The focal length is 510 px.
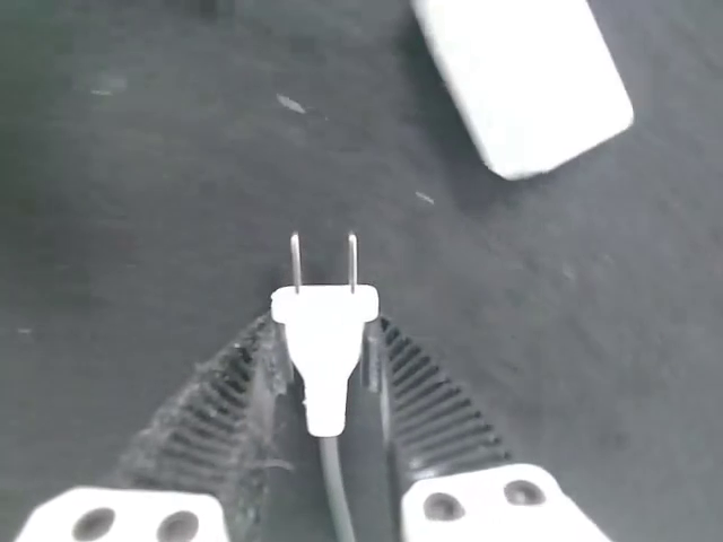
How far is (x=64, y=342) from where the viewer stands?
0.13m

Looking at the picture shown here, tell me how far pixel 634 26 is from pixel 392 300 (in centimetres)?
9.9

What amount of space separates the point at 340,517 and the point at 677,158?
137mm

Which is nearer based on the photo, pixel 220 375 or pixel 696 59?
pixel 220 375

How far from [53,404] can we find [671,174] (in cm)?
17.6

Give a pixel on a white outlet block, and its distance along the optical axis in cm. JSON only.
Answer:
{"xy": [525, 79], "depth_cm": 11.4}

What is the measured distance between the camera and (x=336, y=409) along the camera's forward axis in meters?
0.12

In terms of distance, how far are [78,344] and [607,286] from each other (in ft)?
0.47

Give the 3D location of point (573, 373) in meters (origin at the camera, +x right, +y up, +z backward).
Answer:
(0.063, -0.032, -0.149)

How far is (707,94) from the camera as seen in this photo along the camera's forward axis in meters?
0.14

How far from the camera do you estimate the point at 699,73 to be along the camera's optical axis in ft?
0.47

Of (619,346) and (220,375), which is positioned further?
(619,346)

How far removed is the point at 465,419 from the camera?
90 millimetres

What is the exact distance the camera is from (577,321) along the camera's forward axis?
14.8cm

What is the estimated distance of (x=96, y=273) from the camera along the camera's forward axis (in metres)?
0.12

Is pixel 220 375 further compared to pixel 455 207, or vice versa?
pixel 455 207

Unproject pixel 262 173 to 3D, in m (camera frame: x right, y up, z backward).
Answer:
(-0.023, 0.023, -0.129)

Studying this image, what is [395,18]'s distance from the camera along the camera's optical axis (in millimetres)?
130

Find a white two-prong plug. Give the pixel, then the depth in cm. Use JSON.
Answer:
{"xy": [324, 356], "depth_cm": 11.6}
